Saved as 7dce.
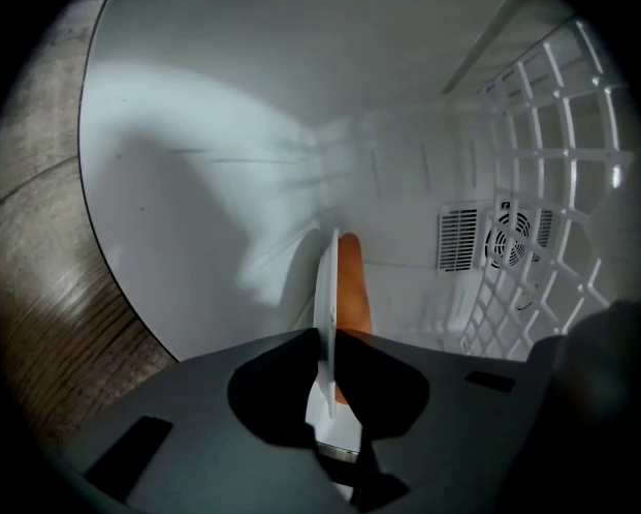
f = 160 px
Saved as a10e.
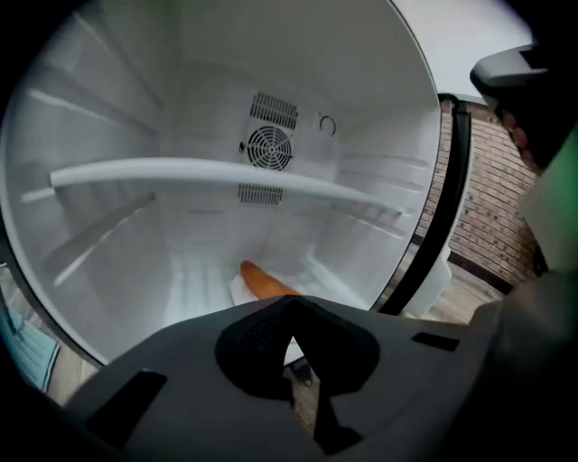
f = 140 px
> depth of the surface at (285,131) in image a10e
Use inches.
Depth: 8.6 inches.
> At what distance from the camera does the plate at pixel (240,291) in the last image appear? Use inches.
Roughly 9.4 inches from the viewpoint.
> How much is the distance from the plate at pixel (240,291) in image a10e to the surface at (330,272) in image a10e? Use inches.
roughly 8.4 inches
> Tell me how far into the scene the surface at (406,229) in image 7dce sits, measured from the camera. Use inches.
Looks like 7.3 inches.
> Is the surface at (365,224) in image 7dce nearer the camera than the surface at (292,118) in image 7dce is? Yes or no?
no
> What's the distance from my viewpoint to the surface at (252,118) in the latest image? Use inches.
Maybe 7.3 inches.
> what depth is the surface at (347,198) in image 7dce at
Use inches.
About 7.5 inches.
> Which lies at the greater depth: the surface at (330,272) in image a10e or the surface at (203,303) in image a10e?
The surface at (330,272) in image a10e is more distant.
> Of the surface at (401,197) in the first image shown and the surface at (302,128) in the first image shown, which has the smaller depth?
the surface at (302,128) in the first image shown
